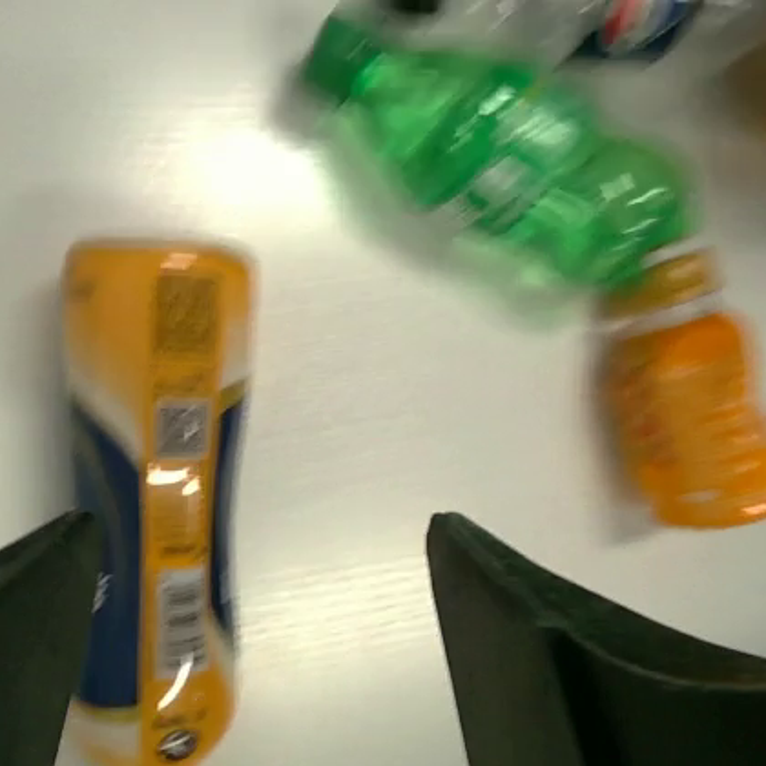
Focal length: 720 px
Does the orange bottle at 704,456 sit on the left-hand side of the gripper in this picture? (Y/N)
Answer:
N
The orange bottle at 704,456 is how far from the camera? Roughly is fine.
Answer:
About 12in
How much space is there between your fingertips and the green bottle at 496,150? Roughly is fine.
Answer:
About 7in
